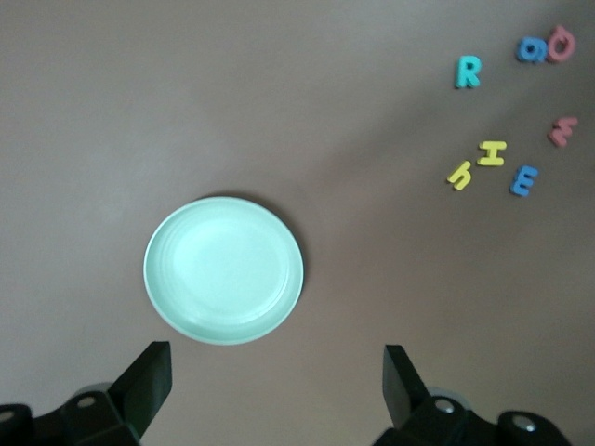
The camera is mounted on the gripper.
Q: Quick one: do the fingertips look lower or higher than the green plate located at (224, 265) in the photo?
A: The fingertips are lower in the photo.
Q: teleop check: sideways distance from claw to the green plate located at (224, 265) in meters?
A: From here, 0.090 meters left.
